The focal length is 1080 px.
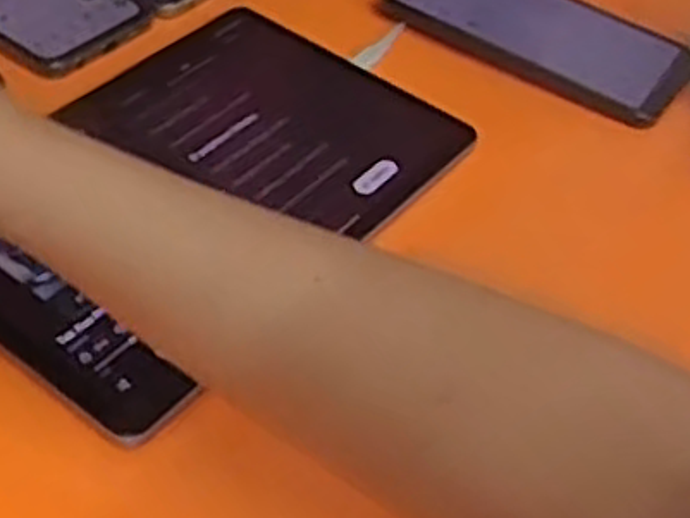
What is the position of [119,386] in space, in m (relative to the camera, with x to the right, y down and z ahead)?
(-0.087, 0.049, 0.418)

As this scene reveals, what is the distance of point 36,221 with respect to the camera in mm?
318

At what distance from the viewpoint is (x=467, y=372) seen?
1.000ft

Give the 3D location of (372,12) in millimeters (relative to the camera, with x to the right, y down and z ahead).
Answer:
(15, -142, 616)

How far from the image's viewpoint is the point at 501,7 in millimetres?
620

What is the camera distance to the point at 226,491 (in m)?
0.404

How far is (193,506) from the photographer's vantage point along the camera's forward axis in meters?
0.406

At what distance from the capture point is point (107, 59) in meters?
0.564

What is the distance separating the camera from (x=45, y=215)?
317 mm

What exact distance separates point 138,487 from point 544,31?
1.151 feet

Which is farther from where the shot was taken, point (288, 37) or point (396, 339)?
point (288, 37)

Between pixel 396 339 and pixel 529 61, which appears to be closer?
pixel 396 339

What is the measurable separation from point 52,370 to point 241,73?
20.4 centimetres

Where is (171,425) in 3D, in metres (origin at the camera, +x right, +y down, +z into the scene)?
(-0.066, 0.062, 0.408)

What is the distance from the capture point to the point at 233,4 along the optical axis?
0.613m

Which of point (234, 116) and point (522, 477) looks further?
point (234, 116)

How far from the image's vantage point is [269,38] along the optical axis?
23.08 inches

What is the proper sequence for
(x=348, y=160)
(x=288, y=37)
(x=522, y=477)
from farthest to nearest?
1. (x=288, y=37)
2. (x=348, y=160)
3. (x=522, y=477)

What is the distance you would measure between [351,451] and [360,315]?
4.2 centimetres

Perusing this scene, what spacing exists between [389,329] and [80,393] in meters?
0.162

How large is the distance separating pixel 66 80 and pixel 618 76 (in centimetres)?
29.4

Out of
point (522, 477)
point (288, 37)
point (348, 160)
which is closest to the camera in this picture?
point (522, 477)
